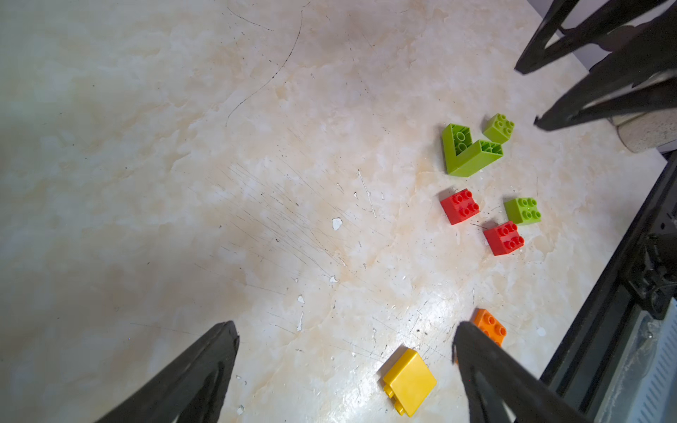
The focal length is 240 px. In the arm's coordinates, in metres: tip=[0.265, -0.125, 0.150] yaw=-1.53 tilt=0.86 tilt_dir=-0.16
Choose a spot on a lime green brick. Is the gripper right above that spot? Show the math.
Lime green brick: pixel (480, 153)
Spot straight below the gripper: (306, 315)
Gap right in the image ~ 0.187 m
Gap up in the image ~ 0.161 m
Image right, in the arm's axes = (cos(yaw), sin(yaw)) = (cos(-1.53), sin(-1.53)) = (0.041, -0.999)
Image up, in the arm's axes = (-sin(yaw), cos(yaw)) = (0.999, 0.041)
Move = gap right * image right + gap up * image up = 0.187 * (0.041, -0.999) + 0.161 * (0.999, 0.041) = (0.169, -0.180) m
Target = tip + move = (0.265, -0.125) + (0.169, -0.180) = (0.434, -0.305) m
Distance to move = sqrt(0.169**2 + (-0.180)**2) = 0.247 m
Lined up (within 0.02 m)? 0.247 >= 0.02, so no
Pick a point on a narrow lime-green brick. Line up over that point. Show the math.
Narrow lime-green brick: pixel (523, 212)
Spot straight below the gripper: (306, 315)
Gap right in the image ~ 0.272 m
Gap up in the image ~ 0.112 m
Image right, in the arm's axes = (cos(yaw), sin(yaw)) = (cos(-1.53), sin(-1.53)) = (0.041, -0.999)
Image up, in the arm's axes = (-sin(yaw), cos(yaw)) = (0.999, 0.041)
Move = gap right * image right + gap up * image up = 0.272 * (0.041, -0.999) + 0.112 * (0.999, 0.041) = (0.123, -0.267) m
Target = tip + move = (0.265, -0.125) + (0.123, -0.267) = (0.388, -0.392) m
Distance to move = sqrt(0.123**2 + (-0.267)**2) = 0.294 m
Lined up already (within 0.02 m)? 0.294 >= 0.02, so no
